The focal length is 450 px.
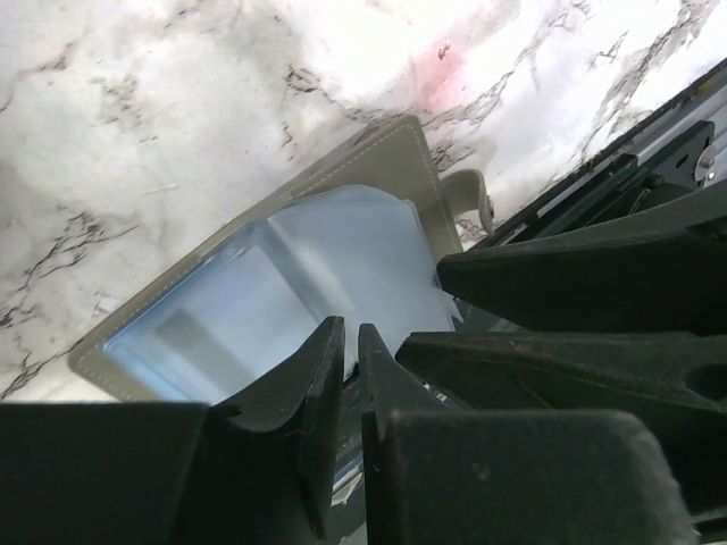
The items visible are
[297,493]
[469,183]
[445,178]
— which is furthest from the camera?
[445,178]

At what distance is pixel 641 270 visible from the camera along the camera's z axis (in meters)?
0.13

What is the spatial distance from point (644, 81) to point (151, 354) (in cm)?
32.8

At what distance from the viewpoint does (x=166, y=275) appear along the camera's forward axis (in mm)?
166

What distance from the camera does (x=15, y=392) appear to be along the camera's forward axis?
0.15 meters

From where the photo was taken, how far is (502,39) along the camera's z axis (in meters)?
0.21

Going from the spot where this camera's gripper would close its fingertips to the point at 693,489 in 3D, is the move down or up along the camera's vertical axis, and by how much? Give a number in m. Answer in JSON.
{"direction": "down", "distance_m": 0.033}

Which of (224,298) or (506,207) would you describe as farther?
(506,207)

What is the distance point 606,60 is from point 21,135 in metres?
0.28

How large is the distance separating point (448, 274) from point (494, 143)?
10.6 cm

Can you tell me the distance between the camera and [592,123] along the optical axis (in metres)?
0.27

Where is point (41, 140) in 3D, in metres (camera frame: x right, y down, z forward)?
(-0.095, -0.040, 0.129)

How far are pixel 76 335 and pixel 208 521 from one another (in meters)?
0.15

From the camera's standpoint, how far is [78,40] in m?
0.12

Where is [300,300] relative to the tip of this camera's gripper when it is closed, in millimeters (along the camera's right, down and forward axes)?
(-22, -9, 40)

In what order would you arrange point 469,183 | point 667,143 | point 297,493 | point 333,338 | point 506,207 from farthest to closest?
point 667,143 → point 506,207 → point 469,183 → point 333,338 → point 297,493

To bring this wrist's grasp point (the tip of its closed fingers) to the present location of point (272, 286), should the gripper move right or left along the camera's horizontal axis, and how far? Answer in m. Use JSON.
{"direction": "left", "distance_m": 0.032}

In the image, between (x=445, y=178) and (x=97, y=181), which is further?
(x=445, y=178)

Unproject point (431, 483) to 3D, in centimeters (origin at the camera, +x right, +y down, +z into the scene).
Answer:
(0.4, 1.4, 3.0)

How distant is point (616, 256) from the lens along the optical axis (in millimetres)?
132

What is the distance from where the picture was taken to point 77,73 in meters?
0.13

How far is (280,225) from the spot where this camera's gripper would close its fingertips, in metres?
0.05

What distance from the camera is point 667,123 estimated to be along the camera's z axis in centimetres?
32.5

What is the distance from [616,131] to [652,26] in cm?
6.1

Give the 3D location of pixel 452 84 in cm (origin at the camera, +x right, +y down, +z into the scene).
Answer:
(3.9, -8.9, 20.3)

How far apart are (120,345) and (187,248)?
4.2 centimetres

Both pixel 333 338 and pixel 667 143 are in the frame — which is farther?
pixel 667 143
